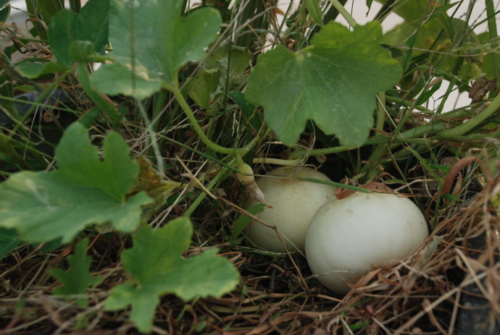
In reality, the broad green leaf seen at <325, 84> is four inches wide.
The actual distance between the white round fruit seen at <361, 236> and the broad green leaf seen at <325, 84> is close to five inches.
The object referred to as the white round fruit seen at <361, 236> is roughly four inches long.
In camera coordinates, the white round fruit seen at <361, 236> has a depth of twenty-two inches.
